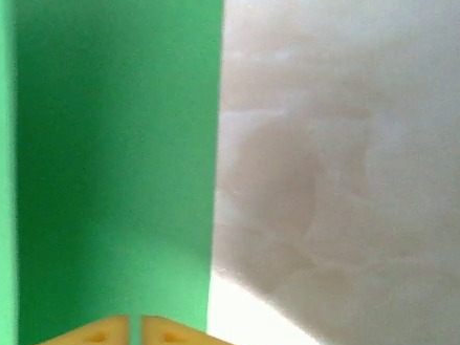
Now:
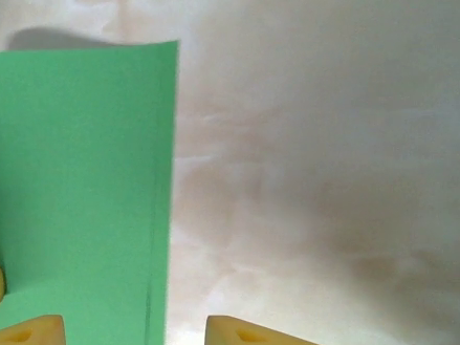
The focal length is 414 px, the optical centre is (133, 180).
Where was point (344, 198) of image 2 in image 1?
out of view
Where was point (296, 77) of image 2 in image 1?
out of view
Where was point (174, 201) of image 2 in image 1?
[227, 170]
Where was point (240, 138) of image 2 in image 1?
[335, 84]
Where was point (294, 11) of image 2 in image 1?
out of view
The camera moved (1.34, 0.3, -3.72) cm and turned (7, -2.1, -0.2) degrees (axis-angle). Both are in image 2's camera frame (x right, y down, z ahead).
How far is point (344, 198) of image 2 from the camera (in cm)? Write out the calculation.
Same point in image 1: out of view, so can't triangulate
Depth by eye ≈ 10.5 cm
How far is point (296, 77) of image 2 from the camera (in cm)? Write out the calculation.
Same point in image 1: out of view, so can't triangulate
Depth by eye ≈ 11.1 cm
